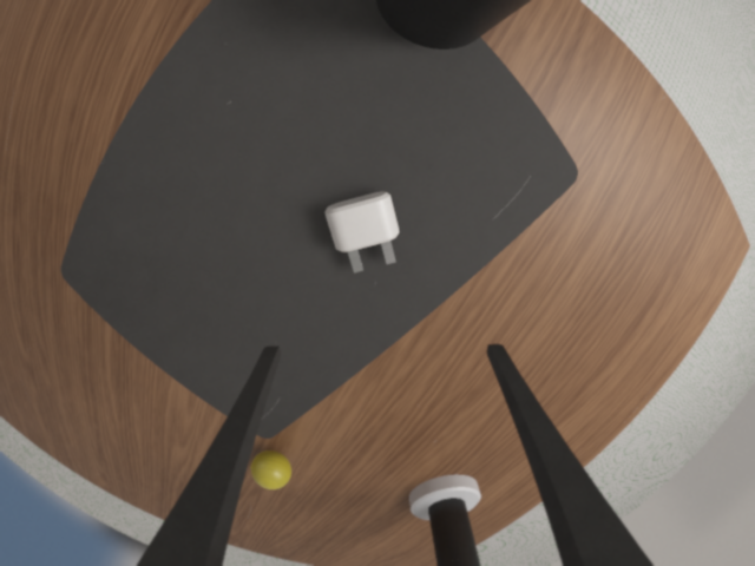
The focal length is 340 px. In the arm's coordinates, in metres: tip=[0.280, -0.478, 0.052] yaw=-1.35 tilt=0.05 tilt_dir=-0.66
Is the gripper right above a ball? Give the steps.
Ball: pixel (270, 469)
Spot straight below the gripper: (372, 244)
Gap right in the image ≈ -0.103 m
Gap up in the image ≈ -0.220 m
Image right, in the arm's axes = (cos(yaw), sin(yaw)) = (cos(-1.35), sin(-1.35)) = (0.219, -0.976)
Image up, in the arm's axes = (-sin(yaw), cos(yaw)) = (0.976, 0.219)
Move = gap right · image right + gap up · image up = -0.103 · (0.219, -0.976) + (-0.220) · (0.976, 0.219) = (-0.237, 0.052) m
New position = tip + move = (0.280, -0.478) + (-0.237, 0.052) = (0.043, -0.426) m
Length of the move = √((-0.237)² + 0.052²) = 0.243 m
Lined up (within 0.02 m)? 0.243 ≥ 0.02, so no
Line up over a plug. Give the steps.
Plug: pixel (363, 225)
Spot straight below the gripper: (372, 244)
Gap right in the image ≈ -0.005 m
Gap up in the image ≈ 0.012 m
Image right, in the arm's axes = (cos(yaw), sin(yaw)) = (cos(-1.35), sin(-1.35)) = (0.219, -0.976)
Image up, in the arm's axes = (-sin(yaw), cos(yaw)) = (0.976, 0.219)
Move = gap right · image right + gap up · image up = -0.005 · (0.219, -0.976) + 0.012 · (0.976, 0.219) = (0.011, 0.008) m
New position = tip + move = (0.280, -0.478) + (0.011, 0.008) = (0.291, -0.470) m
Length of the move = √(0.011² + 0.008²) = 0.014 m
Lined up before moving (within 0.02 m)? 0.014 < 0.02, so yes
